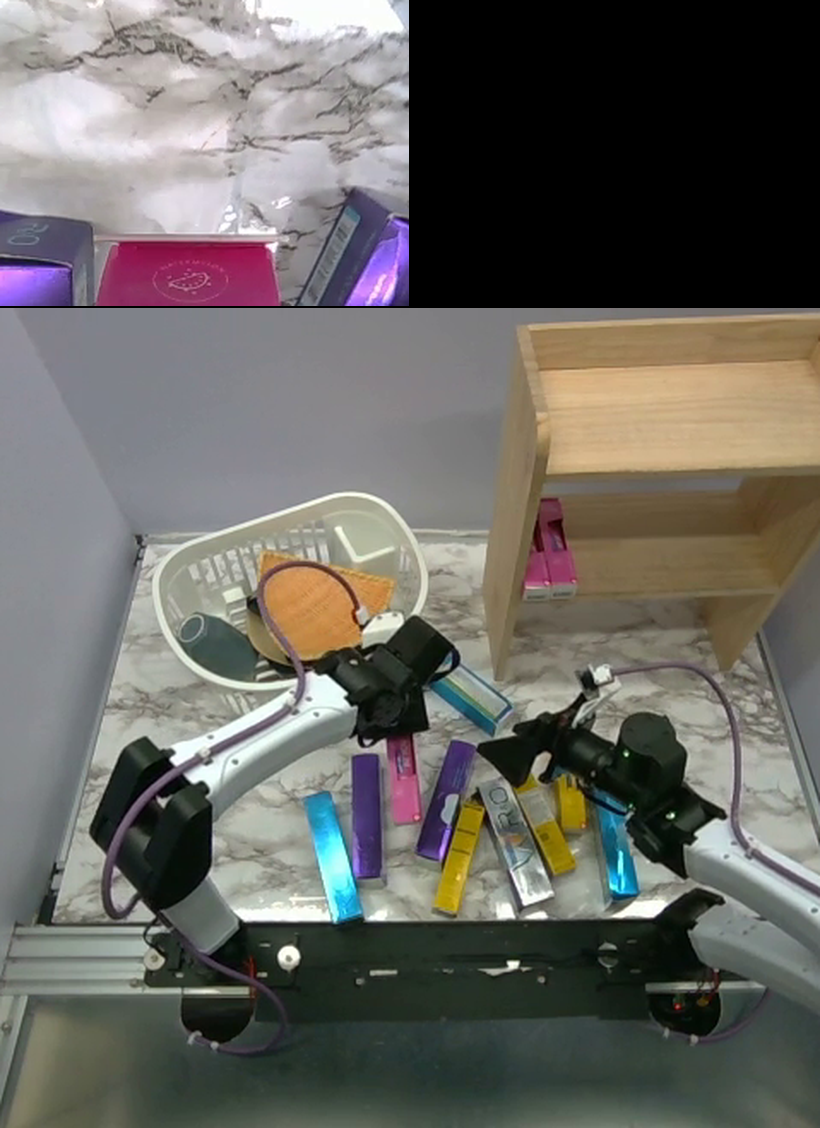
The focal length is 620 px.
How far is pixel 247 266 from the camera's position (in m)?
0.130

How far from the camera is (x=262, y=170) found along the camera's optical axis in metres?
0.254

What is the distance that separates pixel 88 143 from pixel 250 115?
6.5 centimetres

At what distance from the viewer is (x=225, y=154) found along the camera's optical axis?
9.89 inches

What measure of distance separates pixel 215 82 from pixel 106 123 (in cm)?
4.5

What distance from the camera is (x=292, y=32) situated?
24.6 centimetres

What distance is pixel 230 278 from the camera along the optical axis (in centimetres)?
12.5

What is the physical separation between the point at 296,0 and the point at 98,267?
0.434ft

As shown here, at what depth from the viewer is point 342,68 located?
250 mm

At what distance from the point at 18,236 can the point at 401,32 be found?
0.167 metres

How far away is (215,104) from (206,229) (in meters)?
0.052

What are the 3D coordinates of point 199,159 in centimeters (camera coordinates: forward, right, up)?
(25.1, -0.2, -0.3)

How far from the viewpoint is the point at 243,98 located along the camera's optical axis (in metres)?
0.248

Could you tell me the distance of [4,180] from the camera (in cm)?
24.4

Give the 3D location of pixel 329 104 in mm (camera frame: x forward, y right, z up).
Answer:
(253, 51, 19)

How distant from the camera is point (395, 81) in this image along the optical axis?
254 mm

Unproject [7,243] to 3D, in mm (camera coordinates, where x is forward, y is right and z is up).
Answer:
(212, -68, -32)

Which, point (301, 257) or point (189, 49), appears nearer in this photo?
point (189, 49)

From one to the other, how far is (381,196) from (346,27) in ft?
0.224
